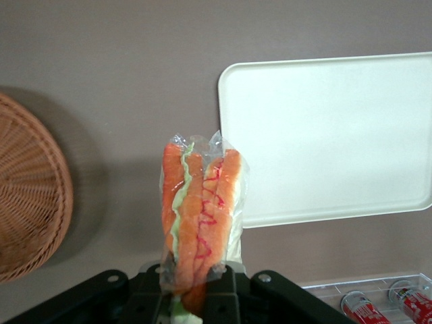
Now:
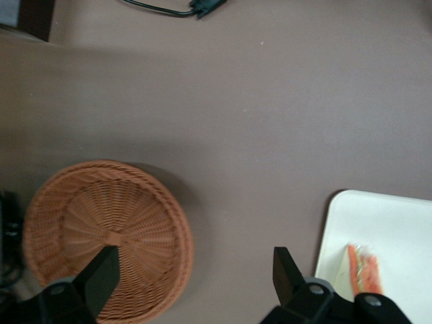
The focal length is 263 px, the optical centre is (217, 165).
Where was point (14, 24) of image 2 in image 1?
out of view
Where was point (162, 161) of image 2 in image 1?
[13, 77]
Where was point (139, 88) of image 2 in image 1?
out of view
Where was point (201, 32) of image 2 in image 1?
out of view
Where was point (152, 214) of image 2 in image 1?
[17, 142]
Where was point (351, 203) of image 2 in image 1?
[243, 82]
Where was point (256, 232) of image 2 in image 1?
[149, 139]
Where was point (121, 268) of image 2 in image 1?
[1, 217]
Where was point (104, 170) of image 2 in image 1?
out of view
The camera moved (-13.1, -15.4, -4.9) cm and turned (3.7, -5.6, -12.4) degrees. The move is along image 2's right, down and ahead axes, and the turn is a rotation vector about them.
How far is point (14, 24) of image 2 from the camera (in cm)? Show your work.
Match in image 1: out of view, so can't triangulate
Depth ≈ 38.5 cm
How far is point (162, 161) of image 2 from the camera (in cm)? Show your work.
Match in image 1: (13, 77)
Lens distortion: small
With the camera's turn undone = (13, 77) rotated by (-3.7, 5.6, 12.4) degrees = (75, 65)
Disparity in y = 65 - 161 = -96 px
Pixels from centre = 65 - 165 = -100 px
Depth = (focal length · move down - pixels from centre · move ahead) / disparity = (263 · (-15.4) - (-100) · (-4.9)) / (-96) = (-4050.2 - 490) / (-96) = -4540.2 / (-96) = 47.3 cm
